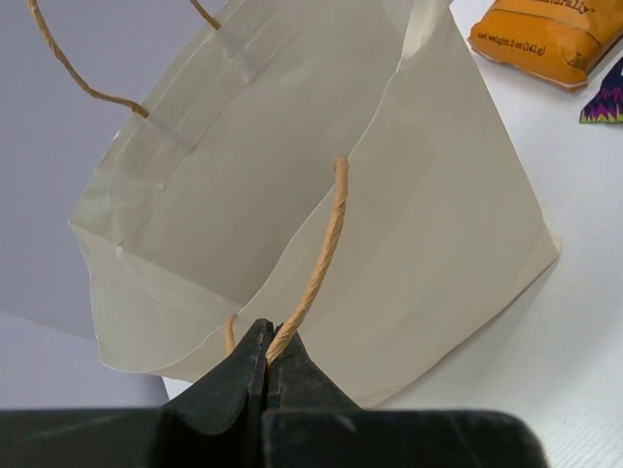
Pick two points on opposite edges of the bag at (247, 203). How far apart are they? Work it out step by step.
Physical span: about 32.1 cm
Edges: (78, 203), (538, 203)
Apparent span = 538 - 78 = 460 px
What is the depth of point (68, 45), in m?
0.46
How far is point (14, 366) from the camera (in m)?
0.54
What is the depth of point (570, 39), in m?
0.41
